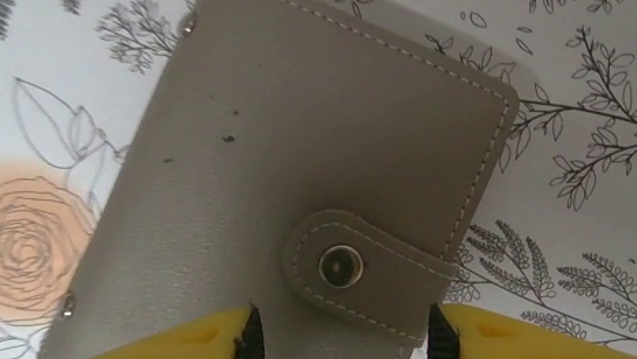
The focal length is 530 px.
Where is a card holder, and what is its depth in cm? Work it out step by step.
Position in the image: (311, 154)
Endpoints: (132, 147), (446, 287)
Size in the image = sqrt((446 - 132)^2 + (287 - 147)^2) = 344 px
Physical size ≈ 8.1 cm
Depth = focal length * physical size / size in the image = 530 * 8.1 / 344 = 12.5 cm
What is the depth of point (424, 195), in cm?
12.4
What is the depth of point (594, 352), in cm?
7.1
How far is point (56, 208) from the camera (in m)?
0.136
